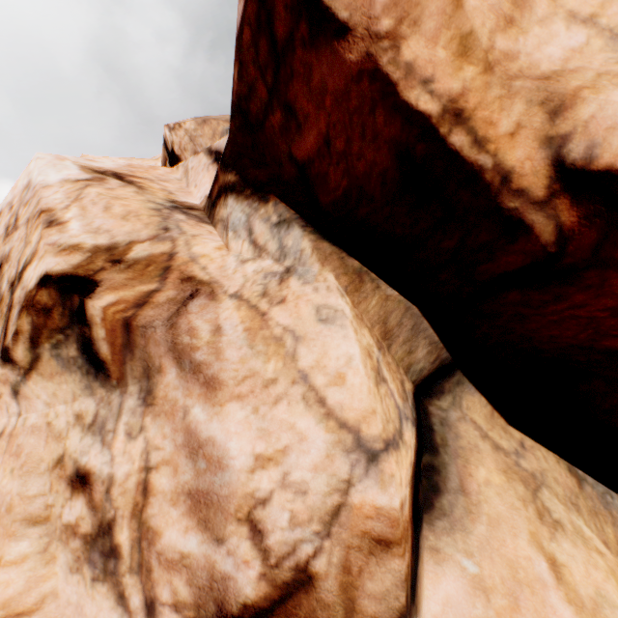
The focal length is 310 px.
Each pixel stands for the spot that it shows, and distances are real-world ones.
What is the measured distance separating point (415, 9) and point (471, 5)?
0.51m

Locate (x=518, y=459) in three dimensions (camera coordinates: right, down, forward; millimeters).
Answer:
(2702, 1941, 3994)

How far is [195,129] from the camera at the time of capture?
1512 cm

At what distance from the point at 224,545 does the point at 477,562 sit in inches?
100

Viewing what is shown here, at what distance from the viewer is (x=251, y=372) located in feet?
10.7

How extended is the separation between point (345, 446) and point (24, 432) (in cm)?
441

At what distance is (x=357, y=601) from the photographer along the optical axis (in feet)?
8.20

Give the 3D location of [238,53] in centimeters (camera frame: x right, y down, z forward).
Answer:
(-89, -321, 388)

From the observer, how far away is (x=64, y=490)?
3.87 meters

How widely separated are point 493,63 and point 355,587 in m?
4.90

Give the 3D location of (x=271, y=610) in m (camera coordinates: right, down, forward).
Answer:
(-0.33, 2.71, 2.77)

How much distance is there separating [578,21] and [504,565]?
5.53 m

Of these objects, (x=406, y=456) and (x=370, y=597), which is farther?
(x=406, y=456)

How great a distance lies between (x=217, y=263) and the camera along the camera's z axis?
4.39m

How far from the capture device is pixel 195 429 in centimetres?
331

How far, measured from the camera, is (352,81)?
10.4 feet

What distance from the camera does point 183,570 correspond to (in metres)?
3.12

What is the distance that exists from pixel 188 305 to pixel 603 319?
186 inches

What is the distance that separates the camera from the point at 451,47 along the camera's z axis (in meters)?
2.99

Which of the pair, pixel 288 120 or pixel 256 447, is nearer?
pixel 256 447

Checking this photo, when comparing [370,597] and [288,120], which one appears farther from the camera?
[288,120]
